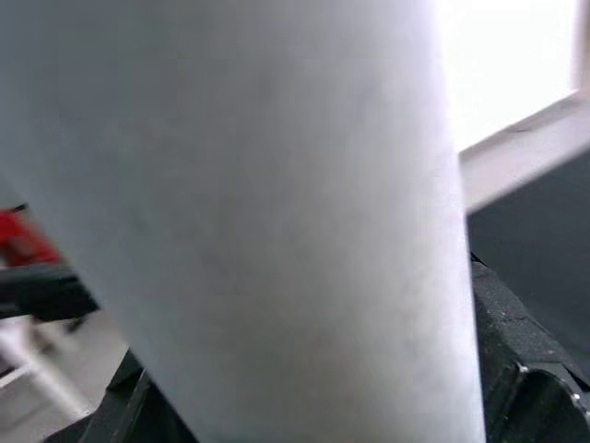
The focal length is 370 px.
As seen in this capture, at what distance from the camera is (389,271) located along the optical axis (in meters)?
0.05

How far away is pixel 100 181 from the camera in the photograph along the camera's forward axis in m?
0.04

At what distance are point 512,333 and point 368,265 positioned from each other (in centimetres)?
3.4

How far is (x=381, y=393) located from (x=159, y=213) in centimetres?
3.9

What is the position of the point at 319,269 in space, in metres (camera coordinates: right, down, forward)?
(0.003, 0.006, 0.043)

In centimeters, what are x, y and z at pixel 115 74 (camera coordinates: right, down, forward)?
(-1.5, -1.2, 3.2)

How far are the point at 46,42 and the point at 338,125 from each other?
2.7 centimetres

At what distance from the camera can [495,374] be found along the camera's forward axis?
6.1 centimetres

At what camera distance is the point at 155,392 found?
0.06 metres

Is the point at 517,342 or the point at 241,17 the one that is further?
the point at 517,342

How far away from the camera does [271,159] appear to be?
3.8cm

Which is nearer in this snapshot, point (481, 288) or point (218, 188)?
point (218, 188)

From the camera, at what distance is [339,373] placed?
0.05 meters

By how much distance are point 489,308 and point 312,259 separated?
0.132ft

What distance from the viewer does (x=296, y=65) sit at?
3.5 centimetres

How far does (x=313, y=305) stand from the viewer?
45 mm

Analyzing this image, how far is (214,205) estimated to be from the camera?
0.04 m

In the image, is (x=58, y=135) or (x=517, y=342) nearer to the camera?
(x=58, y=135)

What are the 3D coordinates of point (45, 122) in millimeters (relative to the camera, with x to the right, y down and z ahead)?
(-23, -9, 34)
